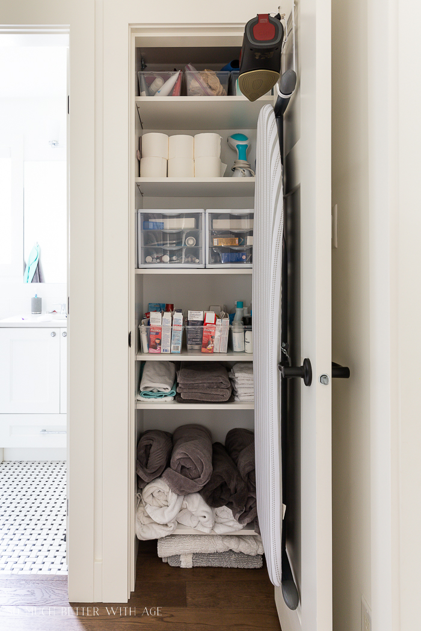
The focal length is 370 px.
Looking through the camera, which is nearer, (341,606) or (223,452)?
(341,606)

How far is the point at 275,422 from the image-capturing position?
1.01 m

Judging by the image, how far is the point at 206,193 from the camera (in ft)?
5.54

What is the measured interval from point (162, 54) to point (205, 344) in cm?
126

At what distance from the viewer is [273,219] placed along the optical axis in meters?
1.03

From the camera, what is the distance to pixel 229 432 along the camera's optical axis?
5.93ft

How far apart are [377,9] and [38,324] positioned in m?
2.31

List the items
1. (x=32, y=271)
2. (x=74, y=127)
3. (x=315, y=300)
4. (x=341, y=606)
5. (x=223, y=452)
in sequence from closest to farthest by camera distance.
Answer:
1. (x=315, y=300)
2. (x=341, y=606)
3. (x=74, y=127)
4. (x=223, y=452)
5. (x=32, y=271)

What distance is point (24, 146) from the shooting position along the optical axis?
285cm

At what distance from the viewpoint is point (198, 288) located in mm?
1816

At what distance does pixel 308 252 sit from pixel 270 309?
22cm

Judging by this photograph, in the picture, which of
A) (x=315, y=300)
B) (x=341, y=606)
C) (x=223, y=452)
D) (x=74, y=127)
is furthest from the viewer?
(x=223, y=452)

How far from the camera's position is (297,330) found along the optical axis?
3.71 feet

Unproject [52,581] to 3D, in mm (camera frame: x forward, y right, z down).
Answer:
(1492, -638, 1071)

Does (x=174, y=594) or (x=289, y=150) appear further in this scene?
(x=174, y=594)

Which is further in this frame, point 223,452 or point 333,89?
point 223,452

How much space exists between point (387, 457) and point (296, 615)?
0.69 metres

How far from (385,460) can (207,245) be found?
3.33ft

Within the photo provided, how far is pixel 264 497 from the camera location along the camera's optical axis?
1.12 meters

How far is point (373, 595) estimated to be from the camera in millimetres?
769

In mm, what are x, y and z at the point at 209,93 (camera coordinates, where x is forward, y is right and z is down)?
(1491, -4, -894)

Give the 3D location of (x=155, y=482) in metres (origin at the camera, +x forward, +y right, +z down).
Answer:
(1.52, -0.23, 0.68)

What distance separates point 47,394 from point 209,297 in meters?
1.38
